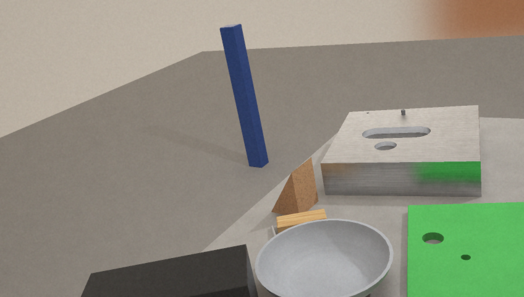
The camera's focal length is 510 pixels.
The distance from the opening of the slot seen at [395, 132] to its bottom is 0.3 in.
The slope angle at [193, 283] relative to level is 0 deg.
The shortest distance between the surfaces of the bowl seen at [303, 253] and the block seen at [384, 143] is 4.0 in.
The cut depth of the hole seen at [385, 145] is 0.2 in.
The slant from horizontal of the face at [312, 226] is 67 deg.
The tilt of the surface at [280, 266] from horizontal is 40 deg.
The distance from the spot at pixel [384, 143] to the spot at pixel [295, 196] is 5.5 in.
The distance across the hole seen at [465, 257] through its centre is 0.3 in.
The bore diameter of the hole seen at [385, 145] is 1.0 in.
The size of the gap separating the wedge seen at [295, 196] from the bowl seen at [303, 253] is 2.4 in.
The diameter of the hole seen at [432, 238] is 0.8 in.
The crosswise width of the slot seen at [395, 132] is 1.4 in.
